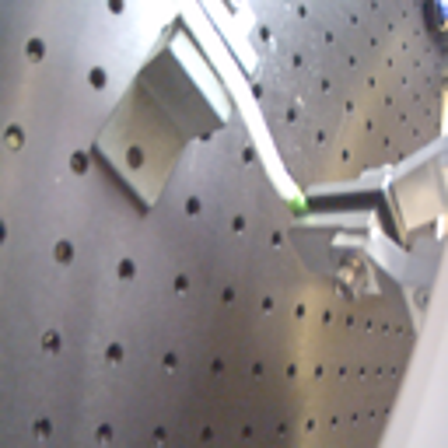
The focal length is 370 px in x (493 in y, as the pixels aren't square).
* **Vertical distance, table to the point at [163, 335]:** 0mm
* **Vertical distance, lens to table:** 133mm
